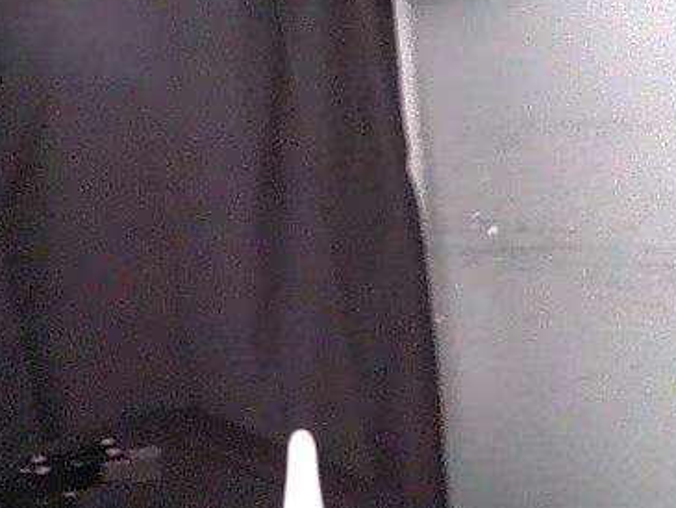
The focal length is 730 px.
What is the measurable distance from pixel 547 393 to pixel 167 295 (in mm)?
446

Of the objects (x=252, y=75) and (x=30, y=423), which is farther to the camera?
(x=252, y=75)

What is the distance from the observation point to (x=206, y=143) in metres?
0.842

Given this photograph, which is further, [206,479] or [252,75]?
[252,75]

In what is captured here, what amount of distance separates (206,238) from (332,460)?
32.6 centimetres

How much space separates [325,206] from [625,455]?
42.6cm

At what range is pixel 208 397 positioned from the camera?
88.3 centimetres

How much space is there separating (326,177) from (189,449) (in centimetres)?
36.0

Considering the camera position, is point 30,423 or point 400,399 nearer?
point 30,423

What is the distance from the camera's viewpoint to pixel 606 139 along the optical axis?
2.448 feet

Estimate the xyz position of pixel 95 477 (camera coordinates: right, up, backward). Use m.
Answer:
(-0.138, -0.127, -0.398)

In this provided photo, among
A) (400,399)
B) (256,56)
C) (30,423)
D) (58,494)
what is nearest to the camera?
(58,494)

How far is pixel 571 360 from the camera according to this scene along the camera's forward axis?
81.2cm

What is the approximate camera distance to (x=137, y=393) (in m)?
0.844

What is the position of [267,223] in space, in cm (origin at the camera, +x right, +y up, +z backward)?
(-8.6, 3.7, -88.0)

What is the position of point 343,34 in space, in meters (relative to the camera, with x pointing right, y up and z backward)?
(0.004, 0.257, -0.873)

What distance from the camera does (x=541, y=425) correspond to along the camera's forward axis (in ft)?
2.785

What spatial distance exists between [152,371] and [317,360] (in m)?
0.205

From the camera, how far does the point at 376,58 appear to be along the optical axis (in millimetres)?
879

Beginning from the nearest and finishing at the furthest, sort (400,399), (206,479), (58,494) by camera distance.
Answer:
(58,494) → (206,479) → (400,399)

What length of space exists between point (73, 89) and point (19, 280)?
214 mm

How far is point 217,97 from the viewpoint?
33.07 inches

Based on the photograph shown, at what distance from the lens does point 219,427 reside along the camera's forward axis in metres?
0.799
